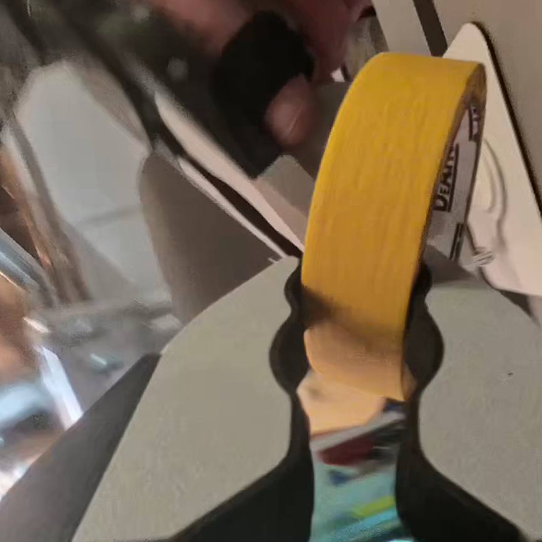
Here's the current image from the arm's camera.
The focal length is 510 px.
In terms of distance to the camera, which is greater: point x=1, y=258 or the tape roll at pixel x=379, y=186?

Point x=1, y=258.

In terms of distance to the camera, which is greater: point x=37, y=240 or point x=371, y=344?

Point x=37, y=240.

In terms of distance to the camera, which is greater: point x=467, y=456 or point x=12, y=169?

Point x=12, y=169.

